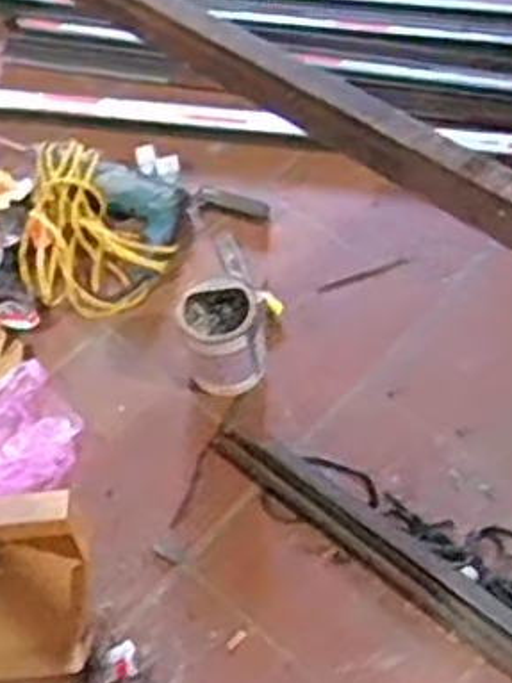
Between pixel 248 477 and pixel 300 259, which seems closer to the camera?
pixel 248 477

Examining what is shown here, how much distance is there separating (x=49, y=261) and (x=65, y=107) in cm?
36.8

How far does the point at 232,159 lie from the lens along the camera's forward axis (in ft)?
6.392

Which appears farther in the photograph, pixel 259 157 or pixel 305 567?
pixel 259 157

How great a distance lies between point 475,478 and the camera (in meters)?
1.657

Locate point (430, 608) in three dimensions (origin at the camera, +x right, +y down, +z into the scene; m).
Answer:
(0.242, 0.368, 1.535)

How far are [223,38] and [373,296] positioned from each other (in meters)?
0.864

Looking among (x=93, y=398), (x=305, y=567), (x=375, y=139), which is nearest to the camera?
(x=375, y=139)

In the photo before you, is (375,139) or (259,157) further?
(259,157)

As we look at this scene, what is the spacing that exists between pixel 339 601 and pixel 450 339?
1.548 ft

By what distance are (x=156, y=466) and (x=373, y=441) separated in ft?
1.091

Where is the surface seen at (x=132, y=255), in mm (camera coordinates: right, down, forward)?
(-215, -150, 1904)

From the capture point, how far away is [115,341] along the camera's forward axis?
185.6cm

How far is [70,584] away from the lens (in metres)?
1.608

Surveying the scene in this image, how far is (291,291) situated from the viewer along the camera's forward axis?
1.849 meters

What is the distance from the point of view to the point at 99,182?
6.368 feet

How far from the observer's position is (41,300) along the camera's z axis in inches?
73.27

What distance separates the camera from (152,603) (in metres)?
1.569

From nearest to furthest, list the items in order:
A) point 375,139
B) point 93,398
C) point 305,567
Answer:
point 375,139 → point 305,567 → point 93,398

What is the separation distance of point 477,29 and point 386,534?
1.041 metres

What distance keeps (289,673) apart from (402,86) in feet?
3.788

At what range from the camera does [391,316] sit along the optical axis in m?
1.808

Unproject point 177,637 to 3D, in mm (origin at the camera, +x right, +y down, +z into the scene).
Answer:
(-108, 408, 1547)
